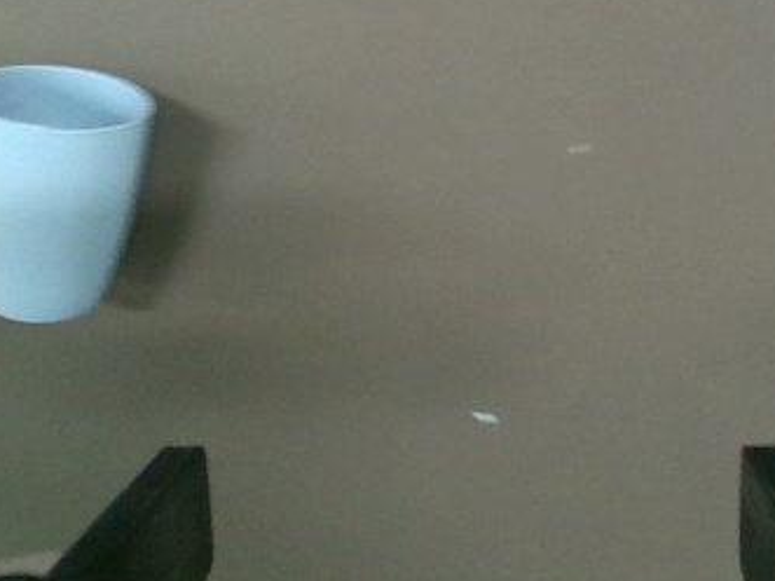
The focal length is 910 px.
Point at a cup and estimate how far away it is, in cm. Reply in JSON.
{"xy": [50, 137], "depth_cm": 37.9}
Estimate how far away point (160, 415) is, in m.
0.483
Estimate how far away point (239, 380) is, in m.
0.474
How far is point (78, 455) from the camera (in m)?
0.494
